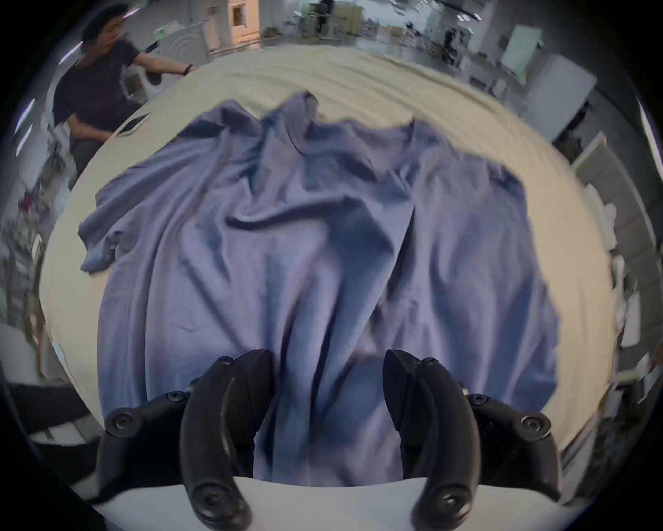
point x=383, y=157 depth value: 19cm
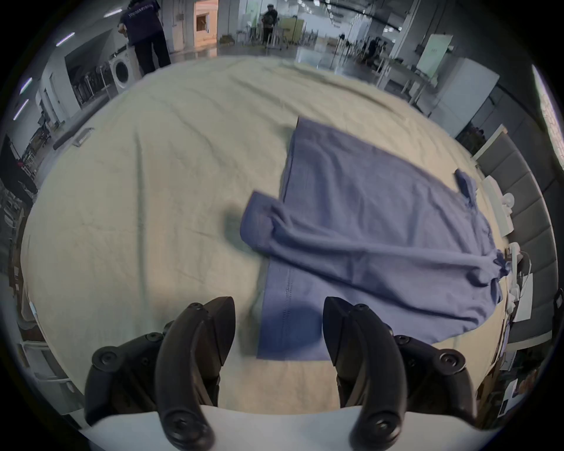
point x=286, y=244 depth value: 15cm
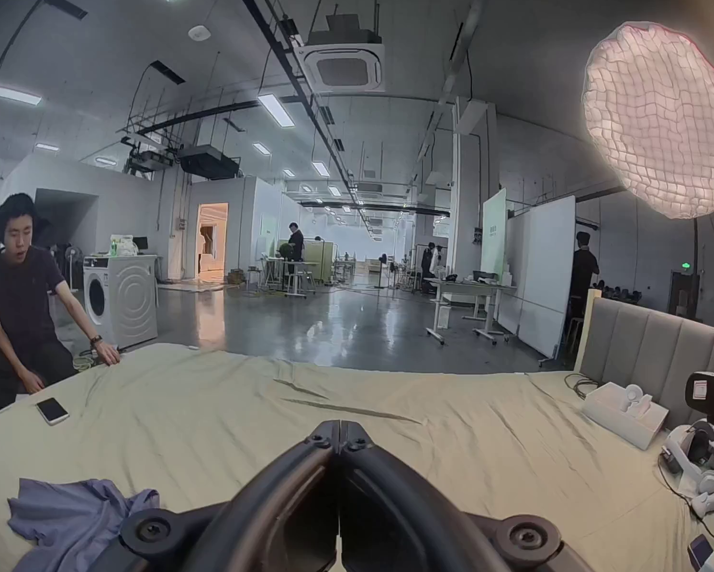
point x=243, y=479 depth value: 38cm
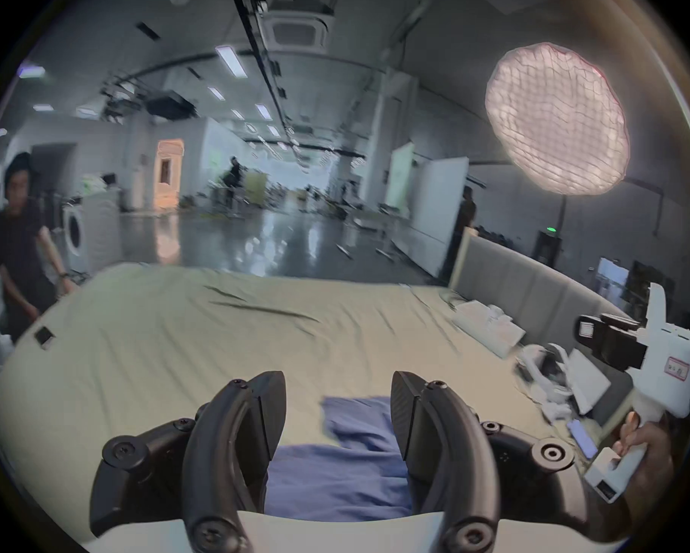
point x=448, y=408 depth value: 6cm
